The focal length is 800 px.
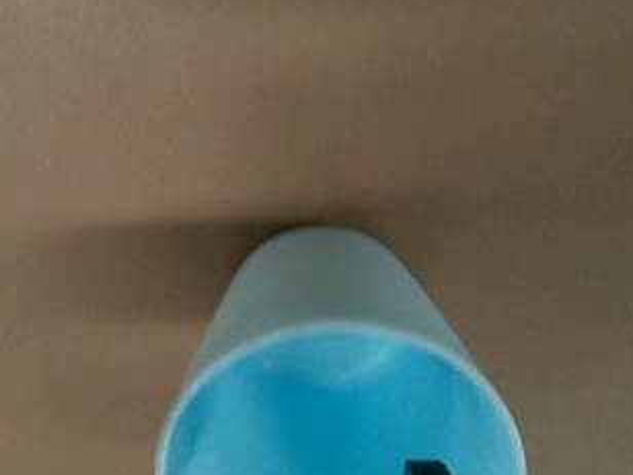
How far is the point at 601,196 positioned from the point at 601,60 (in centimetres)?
4.0

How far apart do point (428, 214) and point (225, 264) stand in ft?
0.206

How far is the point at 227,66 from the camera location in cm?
22.3

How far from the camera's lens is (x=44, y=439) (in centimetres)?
26.6

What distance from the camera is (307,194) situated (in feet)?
0.781

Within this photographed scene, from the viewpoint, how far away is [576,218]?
0.244 metres

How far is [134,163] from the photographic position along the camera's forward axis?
23.2cm

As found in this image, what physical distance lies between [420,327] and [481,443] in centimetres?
3.8

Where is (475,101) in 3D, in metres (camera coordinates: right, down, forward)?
(0.044, -0.039, 0.230)

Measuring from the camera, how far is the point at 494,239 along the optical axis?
246 millimetres

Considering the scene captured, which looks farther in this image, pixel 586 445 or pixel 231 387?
pixel 586 445

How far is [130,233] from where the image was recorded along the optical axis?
24.0cm

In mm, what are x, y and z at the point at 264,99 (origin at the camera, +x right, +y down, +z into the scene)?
(-15, -40, 227)

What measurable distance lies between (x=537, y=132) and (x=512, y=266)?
4.1 centimetres

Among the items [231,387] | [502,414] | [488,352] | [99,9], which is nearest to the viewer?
[502,414]

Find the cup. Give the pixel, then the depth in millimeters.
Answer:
(338, 414), 246 millimeters

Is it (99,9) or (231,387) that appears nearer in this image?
(99,9)

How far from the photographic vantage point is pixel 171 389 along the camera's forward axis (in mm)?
261
